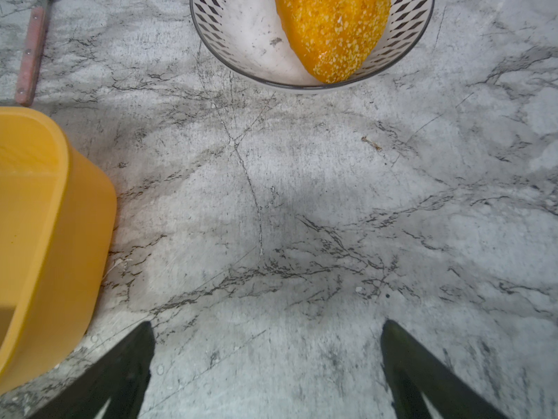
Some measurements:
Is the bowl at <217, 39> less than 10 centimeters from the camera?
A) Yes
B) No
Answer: B
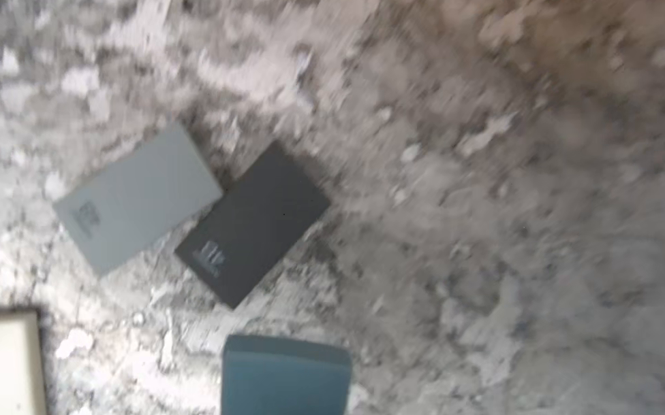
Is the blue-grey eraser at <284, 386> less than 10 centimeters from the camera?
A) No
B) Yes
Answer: B
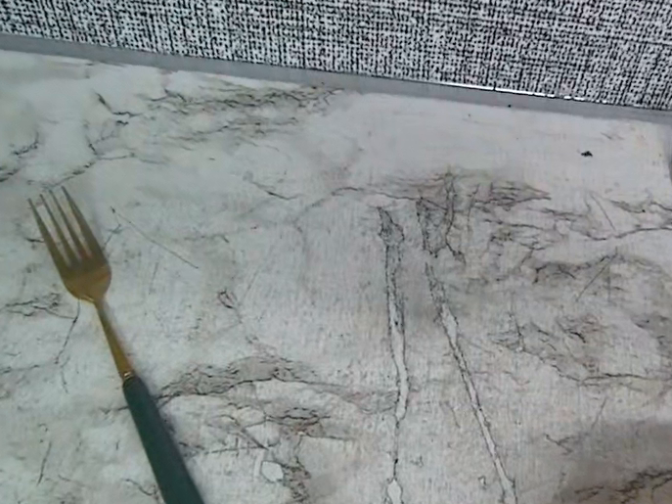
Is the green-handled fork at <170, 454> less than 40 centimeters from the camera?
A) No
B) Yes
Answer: B
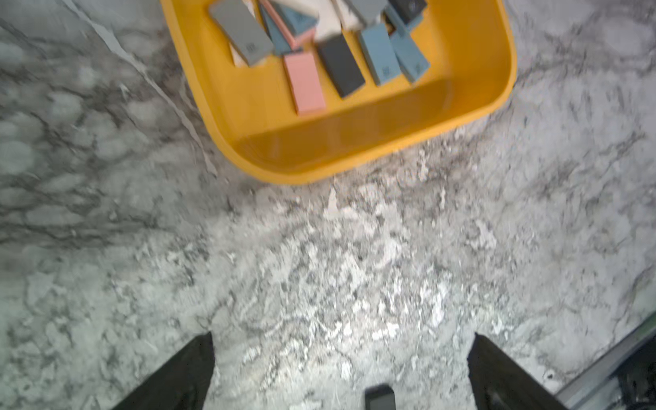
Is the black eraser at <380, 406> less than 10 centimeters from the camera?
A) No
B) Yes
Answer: A
